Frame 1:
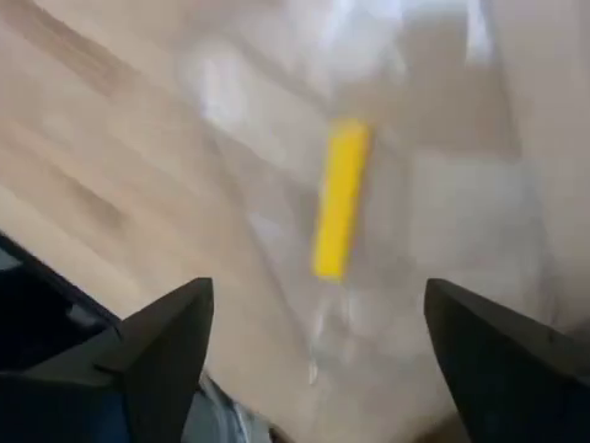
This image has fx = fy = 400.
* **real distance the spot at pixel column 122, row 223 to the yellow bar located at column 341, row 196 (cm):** 15.4
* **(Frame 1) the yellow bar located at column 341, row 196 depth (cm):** 20.8
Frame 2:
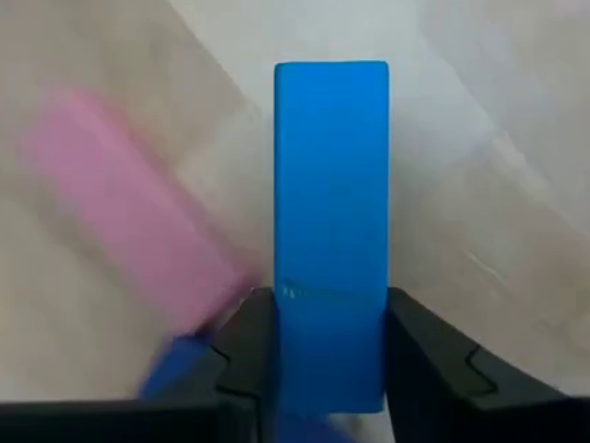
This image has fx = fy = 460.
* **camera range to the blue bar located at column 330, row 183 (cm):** 9.0
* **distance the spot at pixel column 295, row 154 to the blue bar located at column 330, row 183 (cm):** 0.9
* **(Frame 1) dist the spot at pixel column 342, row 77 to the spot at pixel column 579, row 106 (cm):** 9.9
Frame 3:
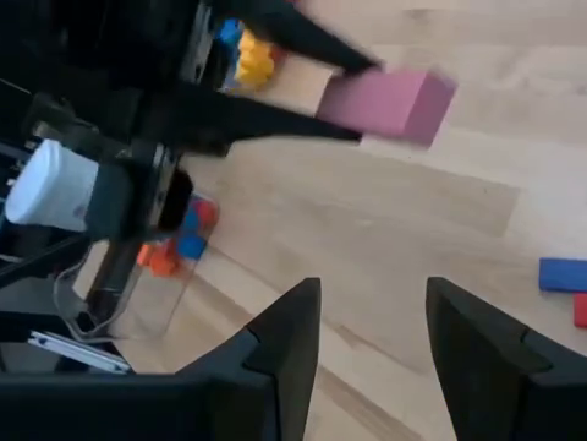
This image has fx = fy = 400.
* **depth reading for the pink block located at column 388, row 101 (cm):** 14.1
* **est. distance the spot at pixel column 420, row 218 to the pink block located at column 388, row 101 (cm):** 27.3
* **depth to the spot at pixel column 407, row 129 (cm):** 13.0
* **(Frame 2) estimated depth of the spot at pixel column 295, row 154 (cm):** 9.0
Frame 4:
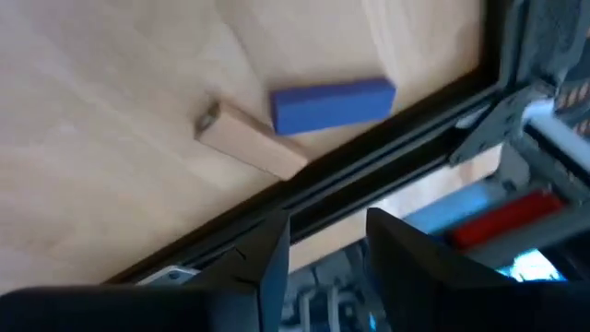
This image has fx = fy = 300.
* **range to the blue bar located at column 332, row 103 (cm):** 17.7
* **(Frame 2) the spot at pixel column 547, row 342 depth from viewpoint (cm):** 12.0
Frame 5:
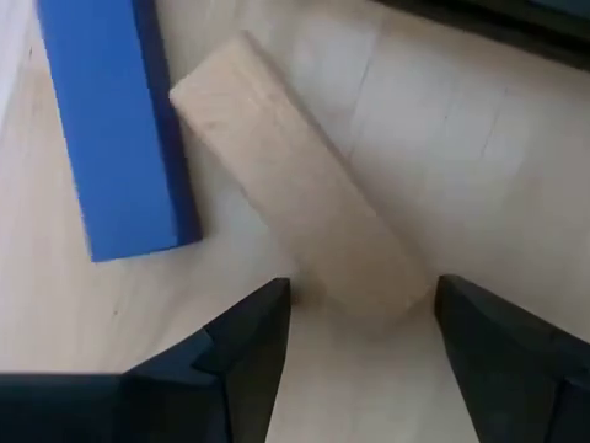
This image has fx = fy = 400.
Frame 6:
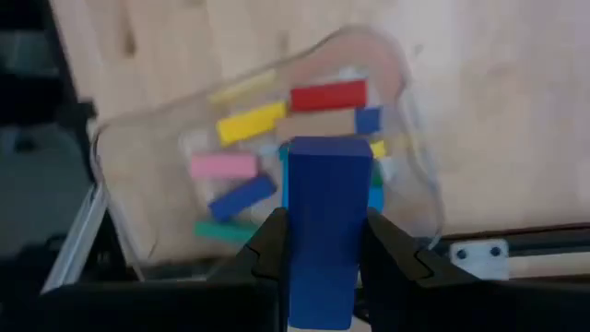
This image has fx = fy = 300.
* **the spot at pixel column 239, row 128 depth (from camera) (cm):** 32.0
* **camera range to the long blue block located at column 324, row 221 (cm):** 9.3
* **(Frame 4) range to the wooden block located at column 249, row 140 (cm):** 18.2
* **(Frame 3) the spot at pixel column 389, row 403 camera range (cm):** 36.1
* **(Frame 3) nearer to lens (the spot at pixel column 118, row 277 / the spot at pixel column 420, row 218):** spot at pixel column 420, row 218
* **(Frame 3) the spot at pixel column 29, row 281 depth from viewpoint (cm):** 64.4
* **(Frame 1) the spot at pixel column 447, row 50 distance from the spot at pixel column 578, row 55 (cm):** 4.8
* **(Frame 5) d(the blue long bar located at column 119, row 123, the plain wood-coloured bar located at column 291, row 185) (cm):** 4.6
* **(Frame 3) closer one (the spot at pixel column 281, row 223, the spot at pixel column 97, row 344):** spot at pixel column 281, row 223
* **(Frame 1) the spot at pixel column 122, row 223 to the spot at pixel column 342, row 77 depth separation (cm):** 7.8
